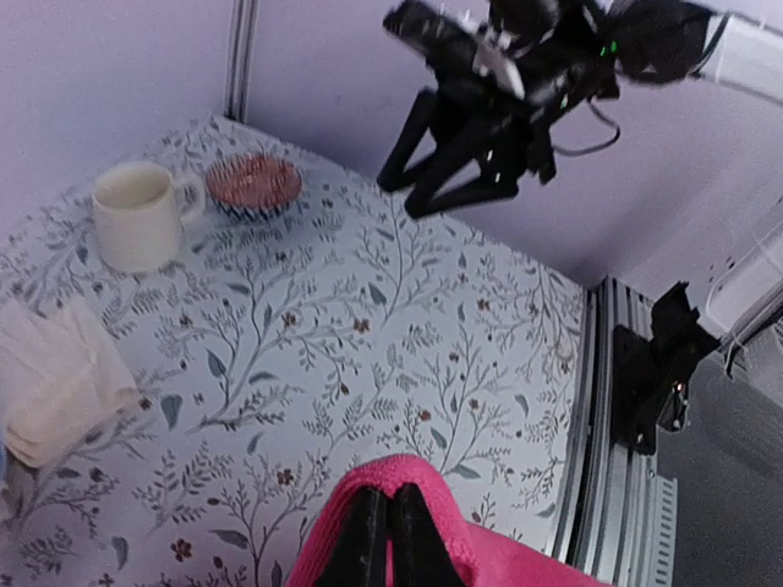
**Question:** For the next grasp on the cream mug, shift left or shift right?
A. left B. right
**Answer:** A. left

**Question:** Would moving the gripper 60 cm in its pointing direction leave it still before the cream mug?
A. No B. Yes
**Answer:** A. No

